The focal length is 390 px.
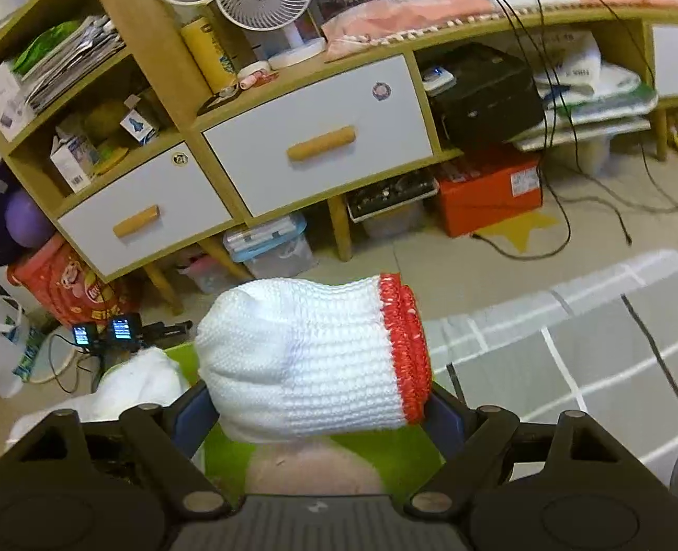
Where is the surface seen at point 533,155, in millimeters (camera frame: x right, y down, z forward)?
(403, -250, 708)

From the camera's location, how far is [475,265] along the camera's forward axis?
740mm

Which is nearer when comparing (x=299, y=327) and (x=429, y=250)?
(x=299, y=327)

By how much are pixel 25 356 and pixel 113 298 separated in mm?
538

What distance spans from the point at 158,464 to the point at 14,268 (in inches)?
43.70

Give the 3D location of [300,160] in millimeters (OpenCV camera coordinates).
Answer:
(-66, -202, 664)

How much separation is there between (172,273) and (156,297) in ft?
0.438

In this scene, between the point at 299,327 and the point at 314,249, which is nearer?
the point at 299,327

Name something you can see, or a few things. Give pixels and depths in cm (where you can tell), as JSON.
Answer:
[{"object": "red cuff", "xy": [407, 349], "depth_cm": 10.5}, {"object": "green bin", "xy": [396, 456]}]

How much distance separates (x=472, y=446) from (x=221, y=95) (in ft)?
2.566

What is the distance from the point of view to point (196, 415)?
0.101m

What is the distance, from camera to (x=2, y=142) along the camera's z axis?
551 mm

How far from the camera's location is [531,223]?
75.8 centimetres

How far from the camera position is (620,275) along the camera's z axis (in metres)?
0.243

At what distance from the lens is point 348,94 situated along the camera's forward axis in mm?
601

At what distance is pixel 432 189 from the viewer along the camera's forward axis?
2.417 ft

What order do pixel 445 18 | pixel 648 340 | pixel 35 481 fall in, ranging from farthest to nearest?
pixel 445 18
pixel 648 340
pixel 35 481

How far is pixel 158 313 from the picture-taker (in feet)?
3.242
